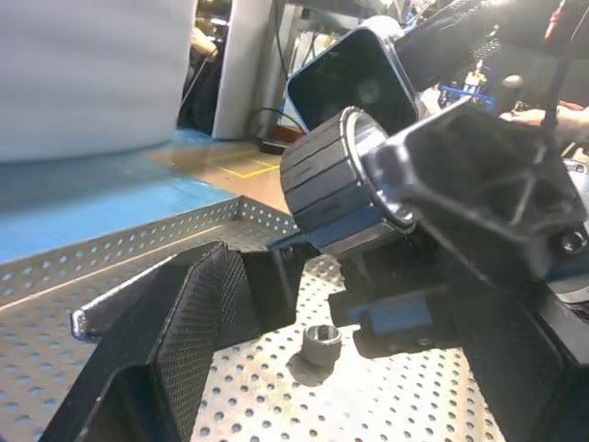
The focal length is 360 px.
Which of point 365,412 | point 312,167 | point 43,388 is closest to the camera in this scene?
point 312,167

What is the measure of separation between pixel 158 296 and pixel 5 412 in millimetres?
220

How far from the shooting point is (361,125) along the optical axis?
0.303ft

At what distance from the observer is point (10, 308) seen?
0.279 m

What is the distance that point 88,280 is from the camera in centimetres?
33.3

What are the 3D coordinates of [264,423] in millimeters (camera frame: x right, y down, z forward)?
(-22, 138, 245)

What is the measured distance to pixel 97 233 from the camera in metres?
0.402

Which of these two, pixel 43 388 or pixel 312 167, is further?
pixel 43 388

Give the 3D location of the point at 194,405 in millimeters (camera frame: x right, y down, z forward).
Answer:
(-21, 37, 72)

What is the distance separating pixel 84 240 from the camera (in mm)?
329

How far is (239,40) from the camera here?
0.899 meters

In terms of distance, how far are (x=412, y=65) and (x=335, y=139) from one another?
6.6 cm

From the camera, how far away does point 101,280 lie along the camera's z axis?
1.106ft

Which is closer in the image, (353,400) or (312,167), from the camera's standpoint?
(312,167)

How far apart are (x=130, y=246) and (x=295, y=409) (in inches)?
9.32

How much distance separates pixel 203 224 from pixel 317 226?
409 mm

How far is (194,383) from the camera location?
2.87 inches
